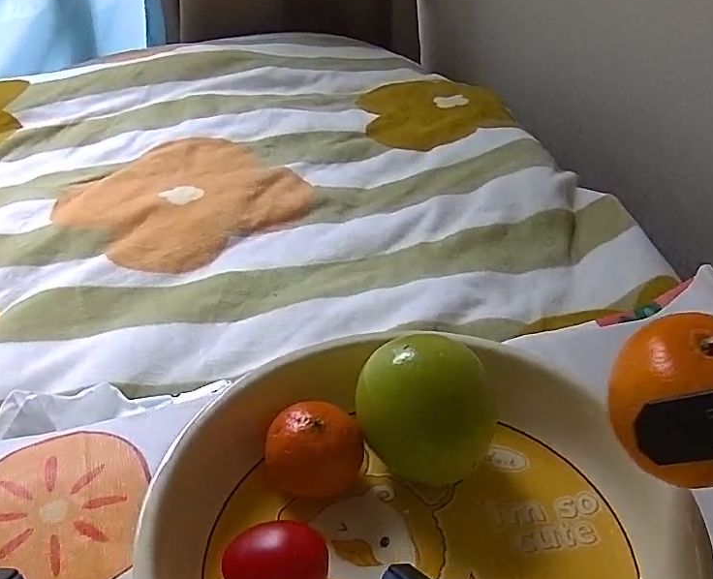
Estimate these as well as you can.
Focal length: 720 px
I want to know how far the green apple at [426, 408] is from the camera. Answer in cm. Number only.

25.3

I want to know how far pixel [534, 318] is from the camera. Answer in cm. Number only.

65.5

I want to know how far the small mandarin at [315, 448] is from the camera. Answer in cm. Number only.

25.2

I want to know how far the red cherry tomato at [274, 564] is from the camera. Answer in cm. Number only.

21.7

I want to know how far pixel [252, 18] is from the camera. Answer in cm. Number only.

136.0

